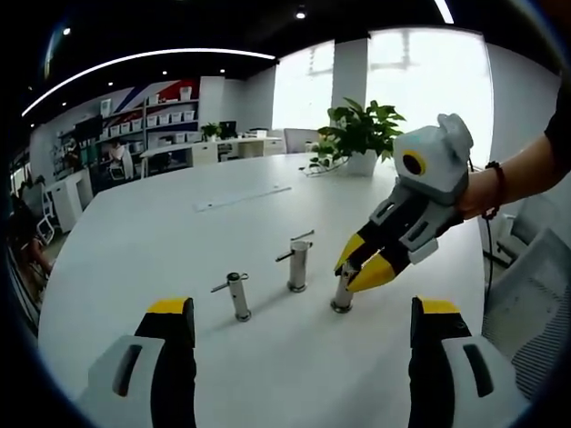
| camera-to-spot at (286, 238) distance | 1 foot |
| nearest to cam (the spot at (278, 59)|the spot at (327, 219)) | the spot at (327, 219) |
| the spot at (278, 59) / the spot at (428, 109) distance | 12 feet |
